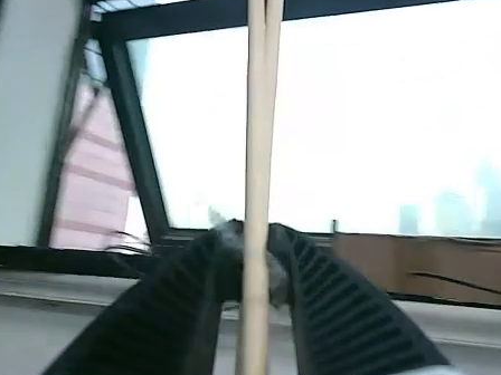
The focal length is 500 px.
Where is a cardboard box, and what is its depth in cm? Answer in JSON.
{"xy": [446, 268], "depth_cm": 44.6}
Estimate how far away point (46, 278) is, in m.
0.587
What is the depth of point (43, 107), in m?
0.830
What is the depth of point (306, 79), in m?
0.841
